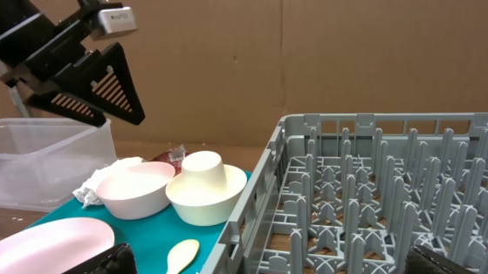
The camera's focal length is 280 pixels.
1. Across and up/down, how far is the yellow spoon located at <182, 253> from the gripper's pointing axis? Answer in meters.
0.108m left, 0.184m down
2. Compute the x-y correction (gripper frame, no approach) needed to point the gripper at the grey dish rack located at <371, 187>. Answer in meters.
0.165m right, 0.167m down
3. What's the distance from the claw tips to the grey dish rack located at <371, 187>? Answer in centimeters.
40.3cm
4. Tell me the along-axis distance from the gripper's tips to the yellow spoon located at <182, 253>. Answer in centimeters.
19.6cm
